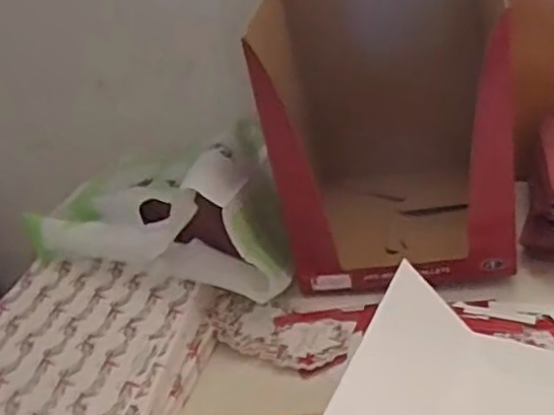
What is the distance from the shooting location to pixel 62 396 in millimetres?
536

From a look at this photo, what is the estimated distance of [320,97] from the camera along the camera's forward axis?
0.83 m

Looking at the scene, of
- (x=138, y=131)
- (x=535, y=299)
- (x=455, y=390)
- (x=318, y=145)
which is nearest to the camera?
(x=455, y=390)

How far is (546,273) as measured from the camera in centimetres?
63.9

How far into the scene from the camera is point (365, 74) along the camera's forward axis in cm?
80.4

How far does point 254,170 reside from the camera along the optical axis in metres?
0.73

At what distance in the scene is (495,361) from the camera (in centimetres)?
50.6

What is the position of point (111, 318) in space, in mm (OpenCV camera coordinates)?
(-135, 93, 614)

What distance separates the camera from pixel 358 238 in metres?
0.72

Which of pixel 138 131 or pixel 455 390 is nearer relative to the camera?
pixel 455 390

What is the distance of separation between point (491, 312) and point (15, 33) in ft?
2.22

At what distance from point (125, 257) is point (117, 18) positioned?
335 millimetres

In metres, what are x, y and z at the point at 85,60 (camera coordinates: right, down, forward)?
(-0.229, -0.178, 0.944)

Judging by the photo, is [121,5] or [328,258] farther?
[121,5]

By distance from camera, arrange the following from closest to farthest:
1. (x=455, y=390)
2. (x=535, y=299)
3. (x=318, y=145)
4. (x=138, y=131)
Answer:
(x=455, y=390) < (x=535, y=299) < (x=318, y=145) < (x=138, y=131)

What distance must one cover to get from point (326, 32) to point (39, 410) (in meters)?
0.49

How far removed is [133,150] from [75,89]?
103mm

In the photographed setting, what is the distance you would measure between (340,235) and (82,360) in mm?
281

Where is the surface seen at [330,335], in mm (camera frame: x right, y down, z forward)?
(46, 110, 603)

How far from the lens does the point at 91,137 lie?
992 mm

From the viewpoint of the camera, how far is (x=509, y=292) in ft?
2.03

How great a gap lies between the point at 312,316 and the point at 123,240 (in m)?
0.19

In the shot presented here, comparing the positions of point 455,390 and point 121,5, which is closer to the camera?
point 455,390
